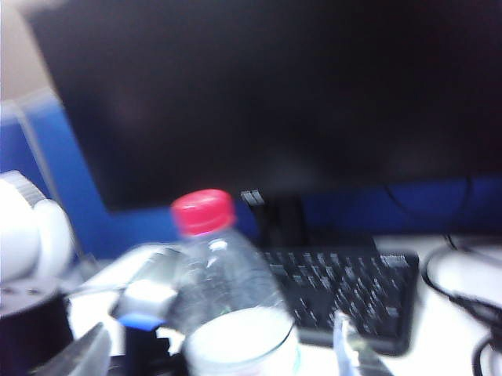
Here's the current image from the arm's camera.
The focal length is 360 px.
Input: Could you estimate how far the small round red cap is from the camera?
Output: Approximately 7.3 inches.
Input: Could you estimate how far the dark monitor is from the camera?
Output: Approximately 16.9 inches.
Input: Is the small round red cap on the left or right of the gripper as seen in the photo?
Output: That's left.
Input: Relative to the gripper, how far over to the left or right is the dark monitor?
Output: Close to 1.0 inches to the right.
